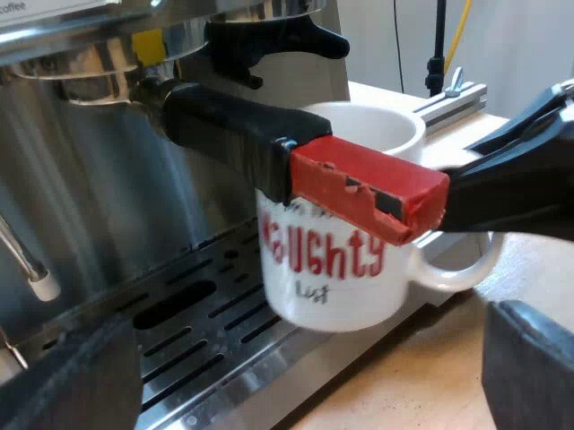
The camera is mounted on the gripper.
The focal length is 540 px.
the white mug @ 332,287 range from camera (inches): 10.1
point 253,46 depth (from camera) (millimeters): 304
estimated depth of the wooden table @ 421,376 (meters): 0.342
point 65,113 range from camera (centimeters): 28.7
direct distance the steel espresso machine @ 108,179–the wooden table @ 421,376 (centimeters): 22.5
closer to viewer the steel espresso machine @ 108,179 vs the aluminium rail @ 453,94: steel espresso machine
